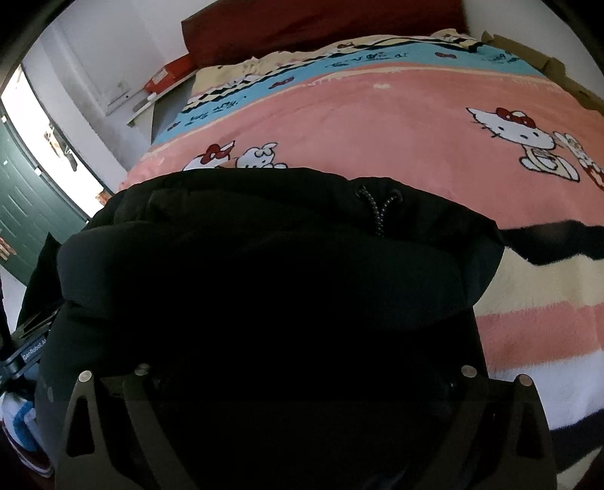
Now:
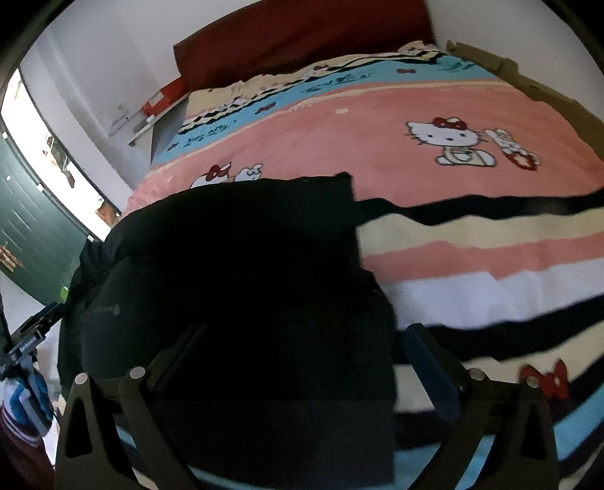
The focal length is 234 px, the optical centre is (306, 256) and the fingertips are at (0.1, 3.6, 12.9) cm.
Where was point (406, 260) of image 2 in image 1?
[518, 332]
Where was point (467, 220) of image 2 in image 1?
[579, 265]
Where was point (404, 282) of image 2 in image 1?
[511, 370]
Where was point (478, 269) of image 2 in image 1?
[596, 348]
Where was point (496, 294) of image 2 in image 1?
out of view
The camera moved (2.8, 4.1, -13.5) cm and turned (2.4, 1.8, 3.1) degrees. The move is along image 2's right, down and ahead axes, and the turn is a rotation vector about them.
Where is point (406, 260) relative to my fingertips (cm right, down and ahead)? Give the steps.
Same point in image 1: (518, 332)
Lens distortion: too large to triangulate
Estimated depth ≈ 22.6 cm
Right of the camera ≈ 10.3 cm
Down from the camera ≈ 0.4 cm
Offset = (right, down, depth) - fingertips = (10.3, 0.4, 22.6) - (0.1, 3.6, 12.9) = (10.2, -3.2, 9.7) cm
Would the fingertips close on that exact spot? no
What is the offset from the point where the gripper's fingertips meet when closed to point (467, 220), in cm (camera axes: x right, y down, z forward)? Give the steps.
Same point in image 1: (579, 265)
Lens distortion: too large to triangulate
Estimated depth ≈ 23.3 cm
Right of the camera ≈ 19.6 cm
Down from the camera ≈ -4.4 cm
Offset = (right, down, depth) - fingertips = (19.6, -4.4, 23.3) - (0.1, 3.6, 12.9) = (19.5, -8.0, 10.4) cm
Would the fingertips close on that exact spot? no
